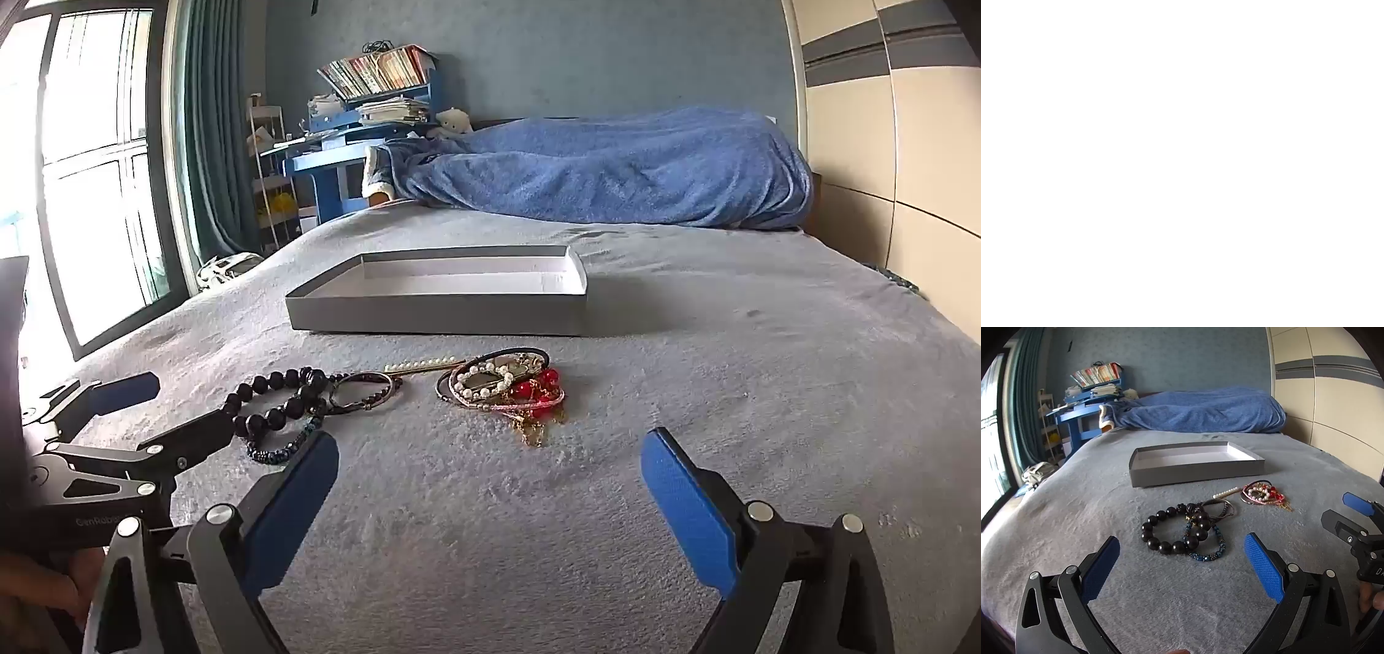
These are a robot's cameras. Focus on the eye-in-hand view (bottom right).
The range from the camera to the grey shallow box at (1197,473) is 29 centimetres.
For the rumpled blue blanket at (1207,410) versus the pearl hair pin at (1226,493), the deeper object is the rumpled blue blanket.
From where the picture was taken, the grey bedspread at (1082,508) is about 23 centimetres away.
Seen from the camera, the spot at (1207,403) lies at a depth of 103 centimetres.
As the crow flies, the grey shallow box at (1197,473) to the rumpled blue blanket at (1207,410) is 87 centimetres.
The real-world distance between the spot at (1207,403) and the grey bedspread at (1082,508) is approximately 113 centimetres.
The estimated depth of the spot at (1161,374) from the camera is 139 centimetres.
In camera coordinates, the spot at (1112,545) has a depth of 10 centimetres.
